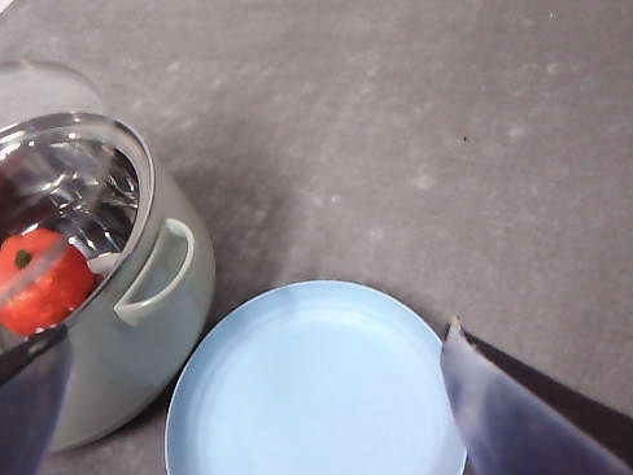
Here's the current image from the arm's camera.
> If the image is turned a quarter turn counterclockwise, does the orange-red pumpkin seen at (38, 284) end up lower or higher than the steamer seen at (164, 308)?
Lower
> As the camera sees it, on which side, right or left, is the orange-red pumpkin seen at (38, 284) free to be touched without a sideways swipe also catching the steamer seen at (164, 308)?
Left
